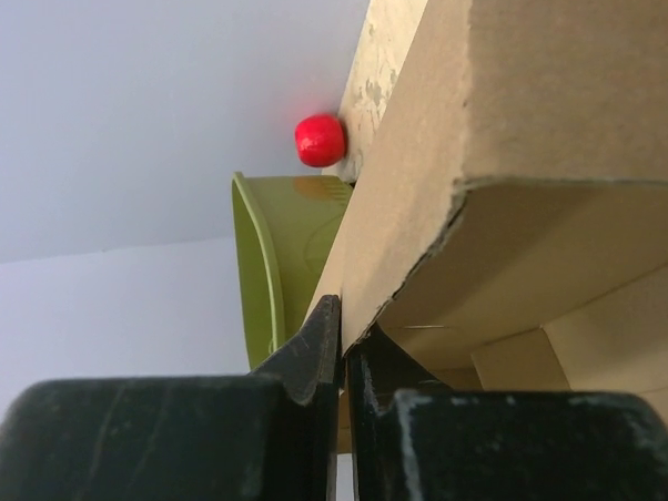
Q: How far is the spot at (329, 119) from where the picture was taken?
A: 62.1 centimeters.
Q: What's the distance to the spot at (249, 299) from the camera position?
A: 73.4 centimeters, roughly.
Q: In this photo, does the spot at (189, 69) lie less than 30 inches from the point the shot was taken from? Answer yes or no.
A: Yes
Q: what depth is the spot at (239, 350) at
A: The depth is 78.2 centimeters.
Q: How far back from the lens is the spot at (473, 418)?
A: Looks like 3.2 centimeters.
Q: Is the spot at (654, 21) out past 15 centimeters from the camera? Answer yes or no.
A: No
